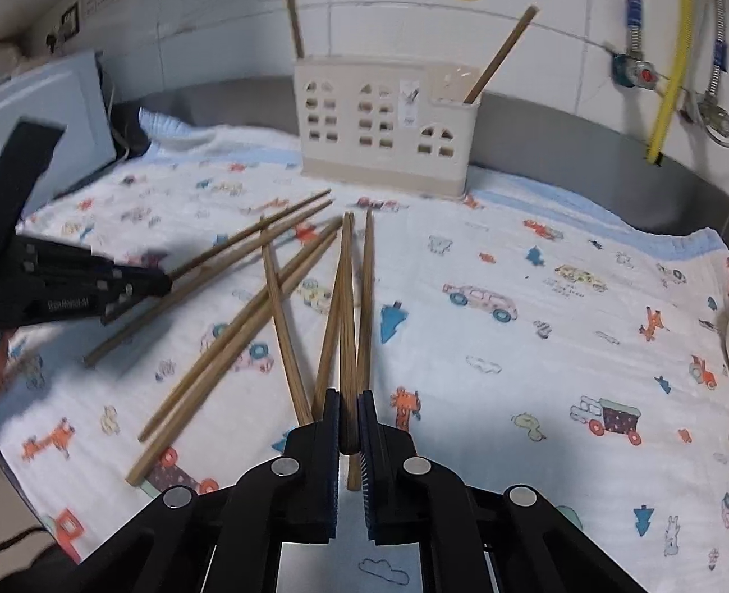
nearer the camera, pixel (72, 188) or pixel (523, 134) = Pixel (523, 134).
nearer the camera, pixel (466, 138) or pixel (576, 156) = Pixel (466, 138).
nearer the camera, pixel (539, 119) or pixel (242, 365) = Pixel (242, 365).
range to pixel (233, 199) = 34.5cm.
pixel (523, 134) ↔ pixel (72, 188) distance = 72.1cm.
